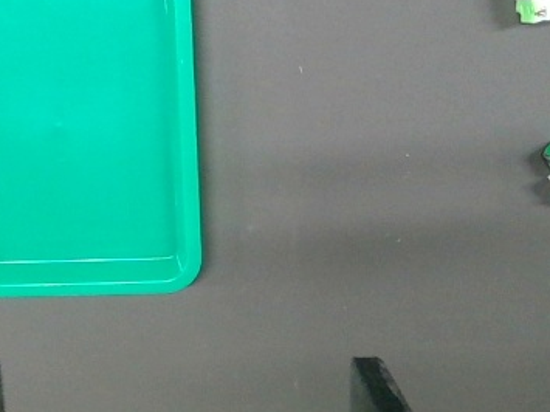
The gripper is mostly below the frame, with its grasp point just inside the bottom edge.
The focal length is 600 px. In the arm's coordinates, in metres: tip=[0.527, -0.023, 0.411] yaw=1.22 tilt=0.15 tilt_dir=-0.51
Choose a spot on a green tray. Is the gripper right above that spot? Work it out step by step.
Green tray: at (42, 45)
Going straight down, the gripper lands at: (215, 136)
Error right in the image ≈ -0.157 m
Error up in the image ≈ 0.088 m
Image right, in the arm's axes = (cos(yaw), sin(yaw)) = (cos(1.22), sin(1.22)) = (0.344, 0.939)
Image up, in the arm's axes = (-sin(yaw), cos(yaw)) = (-0.939, 0.344)
Move = error right × image right + error up × image up = -0.157 × (0.344, 0.939) + 0.088 × (-0.939, 0.344) = (-0.137, -0.117) m
Goal = tip + move = (0.527, -0.023) + (-0.137, -0.117) = (0.390, -0.140) m
Length of the move = √((-0.137)² + (-0.117)²) = 0.180 m
Lined up (within 0.02 m)? 0.180 ≥ 0.02, so no
